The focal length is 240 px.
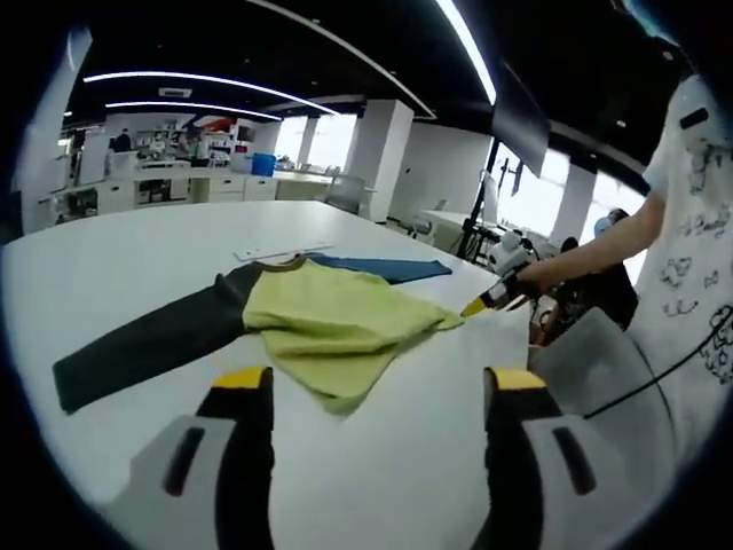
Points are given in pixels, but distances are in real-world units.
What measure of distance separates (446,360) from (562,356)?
0.220 metres

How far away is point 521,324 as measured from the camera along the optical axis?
0.516m

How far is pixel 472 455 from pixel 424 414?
7.9cm

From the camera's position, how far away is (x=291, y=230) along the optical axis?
733mm

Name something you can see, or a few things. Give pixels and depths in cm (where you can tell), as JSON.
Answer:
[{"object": "garment", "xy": [326, 321], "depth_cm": 32.5}, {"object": "thin white strip", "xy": [281, 250], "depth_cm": 56.8}, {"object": "white printed shirt", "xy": [687, 241]}, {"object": "dark sleeve", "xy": [149, 344]}, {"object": "blue sleeve", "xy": [384, 270]}, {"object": "white table", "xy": [136, 252]}]

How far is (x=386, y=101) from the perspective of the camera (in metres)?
4.044

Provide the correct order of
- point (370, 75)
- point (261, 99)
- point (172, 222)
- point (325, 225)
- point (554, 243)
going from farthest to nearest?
point (261, 99), point (554, 243), point (370, 75), point (325, 225), point (172, 222)

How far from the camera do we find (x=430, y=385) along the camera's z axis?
0.287 metres

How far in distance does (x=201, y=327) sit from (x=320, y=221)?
71.7 centimetres

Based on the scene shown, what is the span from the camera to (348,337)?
31.5cm

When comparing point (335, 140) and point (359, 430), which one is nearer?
point (359, 430)

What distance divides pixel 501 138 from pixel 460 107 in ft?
13.777

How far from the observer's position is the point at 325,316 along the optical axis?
0.361 meters

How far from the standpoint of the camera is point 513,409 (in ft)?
0.218

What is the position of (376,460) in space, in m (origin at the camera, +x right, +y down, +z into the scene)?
(0.000, 0.181, 0.175)

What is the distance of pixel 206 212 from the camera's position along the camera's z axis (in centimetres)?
70.3

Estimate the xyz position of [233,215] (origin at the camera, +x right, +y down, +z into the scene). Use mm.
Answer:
(-508, -186, 738)

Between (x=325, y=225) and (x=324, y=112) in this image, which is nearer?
(x=325, y=225)
